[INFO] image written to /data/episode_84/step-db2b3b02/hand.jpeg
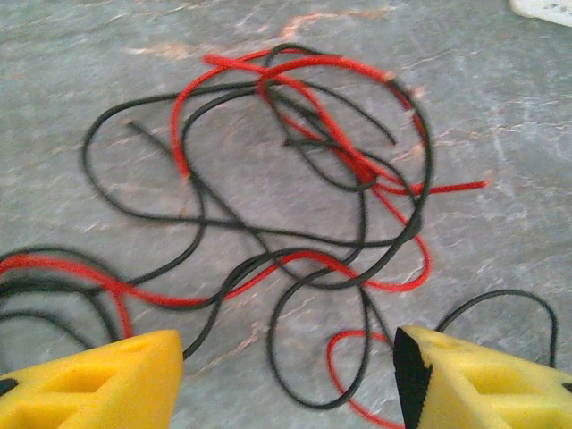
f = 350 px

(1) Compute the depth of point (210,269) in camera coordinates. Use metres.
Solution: Around 0.182 m
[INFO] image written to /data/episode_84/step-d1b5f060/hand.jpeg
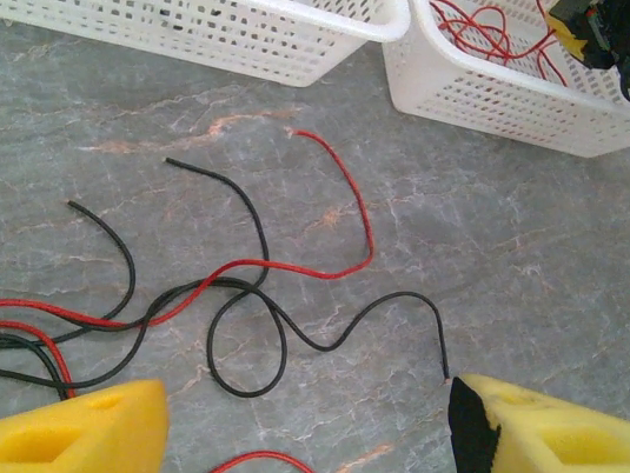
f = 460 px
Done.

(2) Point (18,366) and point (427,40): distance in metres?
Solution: Around 0.337 m
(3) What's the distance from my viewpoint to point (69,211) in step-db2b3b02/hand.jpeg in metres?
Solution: Around 0.171 m
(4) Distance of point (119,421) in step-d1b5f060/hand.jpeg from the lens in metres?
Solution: Around 0.073 m
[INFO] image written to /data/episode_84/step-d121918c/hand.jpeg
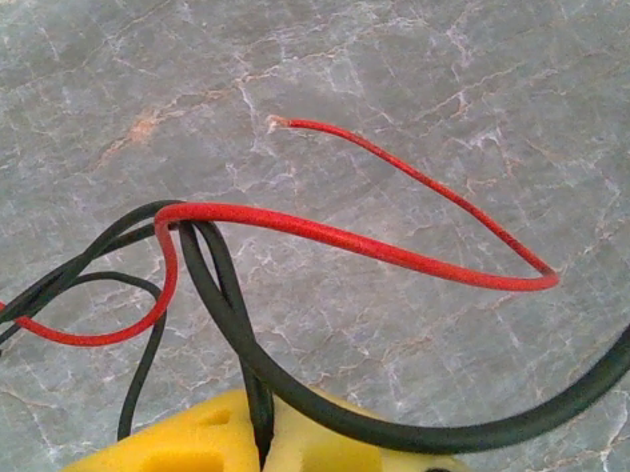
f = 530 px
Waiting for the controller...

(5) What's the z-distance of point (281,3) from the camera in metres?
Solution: Around 0.315 m
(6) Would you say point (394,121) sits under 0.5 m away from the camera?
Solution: Yep
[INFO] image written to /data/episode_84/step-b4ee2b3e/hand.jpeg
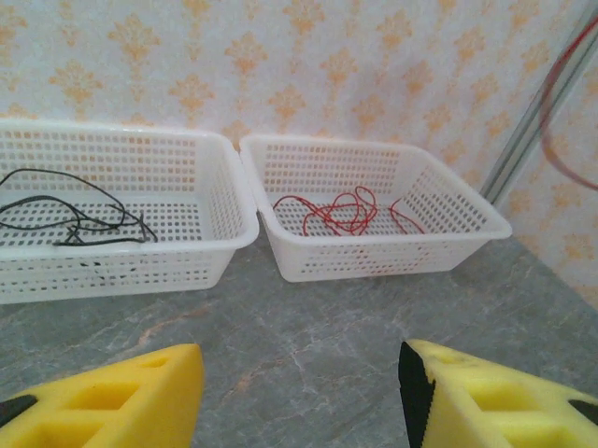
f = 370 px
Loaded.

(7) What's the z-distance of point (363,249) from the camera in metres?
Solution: Around 0.436 m
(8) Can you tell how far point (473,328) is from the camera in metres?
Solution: Around 0.481 m
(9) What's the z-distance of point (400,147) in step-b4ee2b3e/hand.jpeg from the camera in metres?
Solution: Around 0.661 m
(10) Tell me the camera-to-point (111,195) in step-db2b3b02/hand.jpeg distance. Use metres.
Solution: Around 0.178 m
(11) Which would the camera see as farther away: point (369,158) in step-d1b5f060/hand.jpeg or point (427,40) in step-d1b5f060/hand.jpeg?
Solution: Point (369,158) in step-d1b5f060/hand.jpeg
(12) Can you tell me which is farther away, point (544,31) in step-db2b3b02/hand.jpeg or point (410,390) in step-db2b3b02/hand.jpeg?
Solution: Point (544,31) in step-db2b3b02/hand.jpeg
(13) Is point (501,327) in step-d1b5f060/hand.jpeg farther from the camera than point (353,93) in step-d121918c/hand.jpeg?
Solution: Yep
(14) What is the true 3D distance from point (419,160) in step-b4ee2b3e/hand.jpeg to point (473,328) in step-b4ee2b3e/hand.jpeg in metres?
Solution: Around 0.308 m
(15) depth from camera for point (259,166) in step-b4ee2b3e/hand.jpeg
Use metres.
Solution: Around 0.590 m
